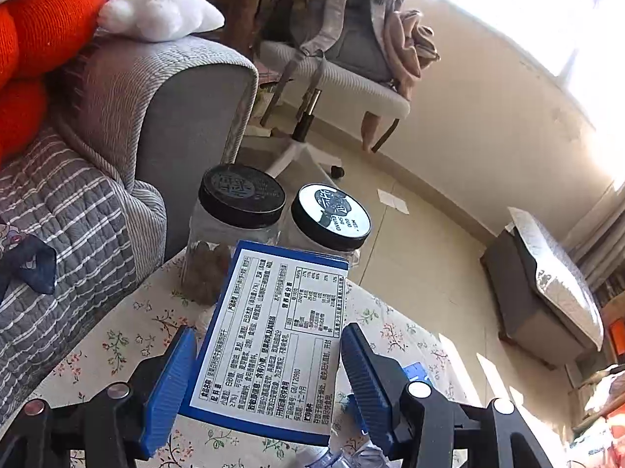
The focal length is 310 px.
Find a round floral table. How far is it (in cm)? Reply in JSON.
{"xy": [117, 340], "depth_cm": 30.2}
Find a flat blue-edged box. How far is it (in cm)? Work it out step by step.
Position in the image: (275, 340)
Endpoints: (209, 326), (339, 356)
Size in the image = sqrt((339 - 209)**2 + (356 - 326)**2) = 133 px
Real size ~ 5.4 cm
Depth = focal length * real size / size in the image = 310 * 5.4 / 133 = 12.6 cm
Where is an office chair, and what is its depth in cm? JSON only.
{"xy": [366, 86], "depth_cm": 70.1}
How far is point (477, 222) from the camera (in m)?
1.434
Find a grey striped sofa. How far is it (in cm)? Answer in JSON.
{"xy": [86, 233], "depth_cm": 25.8}
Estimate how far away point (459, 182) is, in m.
1.401
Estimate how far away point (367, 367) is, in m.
0.090
